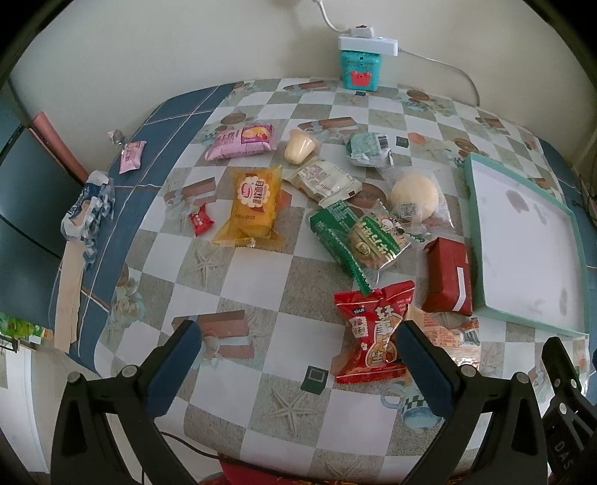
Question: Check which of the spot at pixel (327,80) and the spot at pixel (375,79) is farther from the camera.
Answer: spot at pixel (327,80)

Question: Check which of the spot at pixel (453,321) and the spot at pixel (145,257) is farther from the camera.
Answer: spot at pixel (145,257)

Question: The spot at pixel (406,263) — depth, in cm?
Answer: 22.0

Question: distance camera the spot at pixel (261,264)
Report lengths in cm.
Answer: 23.9

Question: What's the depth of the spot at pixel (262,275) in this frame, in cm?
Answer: 23.4

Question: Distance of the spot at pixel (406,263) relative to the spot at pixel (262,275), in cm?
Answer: 15.1

